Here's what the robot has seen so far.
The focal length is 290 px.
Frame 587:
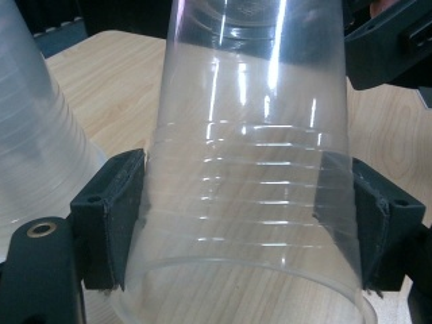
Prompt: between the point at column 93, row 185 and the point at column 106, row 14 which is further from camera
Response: The point at column 106, row 14.

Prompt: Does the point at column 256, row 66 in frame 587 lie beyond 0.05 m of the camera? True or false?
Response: True.

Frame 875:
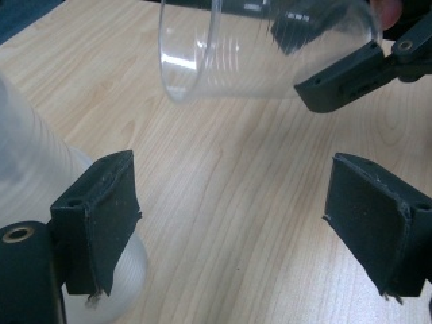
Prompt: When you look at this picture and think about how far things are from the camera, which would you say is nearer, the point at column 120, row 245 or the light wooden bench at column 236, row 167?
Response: The point at column 120, row 245.

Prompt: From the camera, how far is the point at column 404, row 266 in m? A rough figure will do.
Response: 0.07 m.

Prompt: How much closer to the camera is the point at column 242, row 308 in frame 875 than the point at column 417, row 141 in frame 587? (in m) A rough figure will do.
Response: 0.11 m.

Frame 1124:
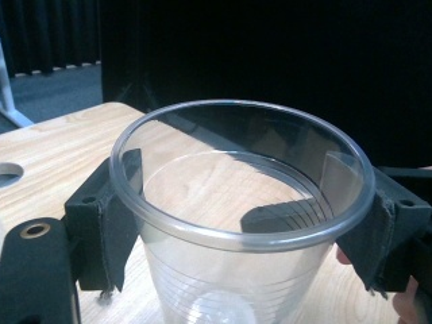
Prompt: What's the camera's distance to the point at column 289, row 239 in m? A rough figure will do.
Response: 0.06 m.

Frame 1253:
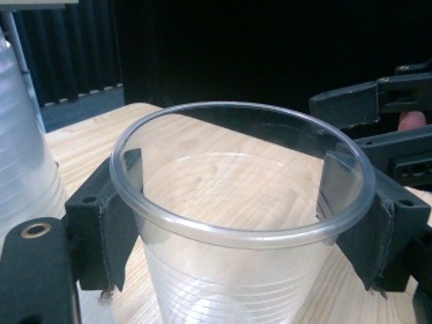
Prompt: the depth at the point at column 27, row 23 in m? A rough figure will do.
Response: 1.77 m.

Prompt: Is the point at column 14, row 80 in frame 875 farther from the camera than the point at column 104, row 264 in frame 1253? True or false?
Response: True.

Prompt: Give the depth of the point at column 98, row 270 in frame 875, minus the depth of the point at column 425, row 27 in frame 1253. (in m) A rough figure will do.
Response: -0.71 m.

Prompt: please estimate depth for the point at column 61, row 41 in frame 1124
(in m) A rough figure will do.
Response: 2.04 m.

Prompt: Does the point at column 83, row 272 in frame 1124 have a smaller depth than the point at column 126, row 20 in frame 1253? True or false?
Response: True.

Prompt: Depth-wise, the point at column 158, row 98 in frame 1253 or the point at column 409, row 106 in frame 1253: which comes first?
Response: The point at column 409, row 106 in frame 1253.

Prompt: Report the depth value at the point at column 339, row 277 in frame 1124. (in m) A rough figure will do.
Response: 0.30 m.

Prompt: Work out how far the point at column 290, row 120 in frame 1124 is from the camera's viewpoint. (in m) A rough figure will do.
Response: 0.12 m.

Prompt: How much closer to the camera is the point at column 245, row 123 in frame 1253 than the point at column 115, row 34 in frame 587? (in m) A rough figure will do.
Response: 0.39 m.

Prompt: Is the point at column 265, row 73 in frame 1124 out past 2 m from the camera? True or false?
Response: False.

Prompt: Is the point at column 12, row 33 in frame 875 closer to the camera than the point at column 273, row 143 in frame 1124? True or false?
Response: False.

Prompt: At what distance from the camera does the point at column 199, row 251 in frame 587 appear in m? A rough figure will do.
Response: 0.08 m.

